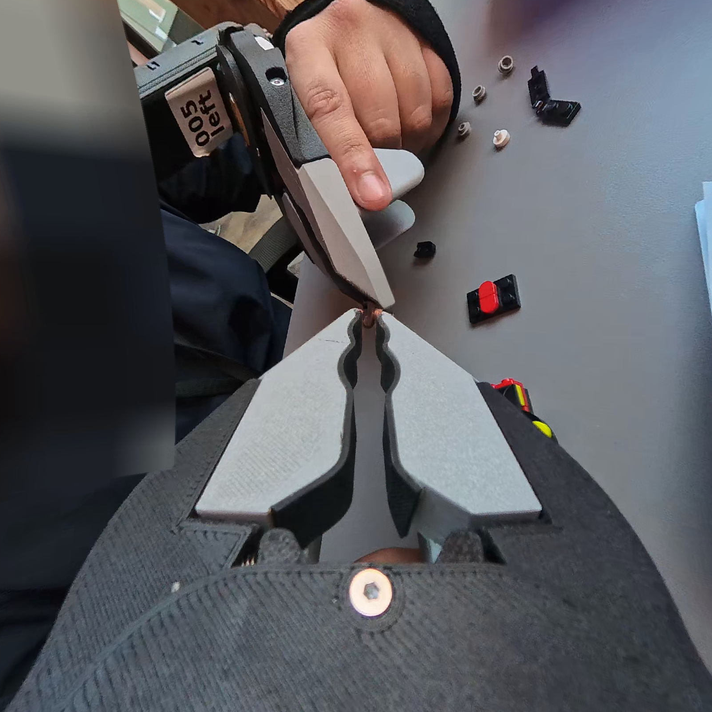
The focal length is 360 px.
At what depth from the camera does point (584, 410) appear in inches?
4.95

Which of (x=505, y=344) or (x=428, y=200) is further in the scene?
(x=428, y=200)

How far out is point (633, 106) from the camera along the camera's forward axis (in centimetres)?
13.7

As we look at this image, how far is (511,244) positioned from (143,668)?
0.596 feet

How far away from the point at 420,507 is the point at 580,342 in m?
0.102

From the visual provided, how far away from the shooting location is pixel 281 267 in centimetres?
53.9

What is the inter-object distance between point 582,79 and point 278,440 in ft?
0.677

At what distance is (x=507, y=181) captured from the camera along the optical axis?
176mm

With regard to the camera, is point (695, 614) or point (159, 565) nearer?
point (159, 565)

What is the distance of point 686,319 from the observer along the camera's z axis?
0.109m

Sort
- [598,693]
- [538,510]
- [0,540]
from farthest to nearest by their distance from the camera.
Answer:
[0,540] > [538,510] > [598,693]

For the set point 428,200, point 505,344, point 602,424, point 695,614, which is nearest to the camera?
point 695,614

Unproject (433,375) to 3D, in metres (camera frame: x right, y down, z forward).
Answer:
(0.022, 0.005, 0.098)

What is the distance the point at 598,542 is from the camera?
0.195ft

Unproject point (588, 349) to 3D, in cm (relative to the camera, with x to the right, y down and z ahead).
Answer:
(8.7, -0.3, 12.9)

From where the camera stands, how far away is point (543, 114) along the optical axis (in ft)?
0.551

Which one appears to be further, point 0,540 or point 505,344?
point 0,540

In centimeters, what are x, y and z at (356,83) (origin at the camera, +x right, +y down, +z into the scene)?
(0.1, -12.6, 16.1)

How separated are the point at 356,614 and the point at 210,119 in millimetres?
243

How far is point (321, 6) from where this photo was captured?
0.169 metres

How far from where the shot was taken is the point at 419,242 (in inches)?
8.54

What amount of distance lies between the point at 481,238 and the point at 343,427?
14.3 centimetres

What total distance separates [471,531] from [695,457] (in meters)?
0.087
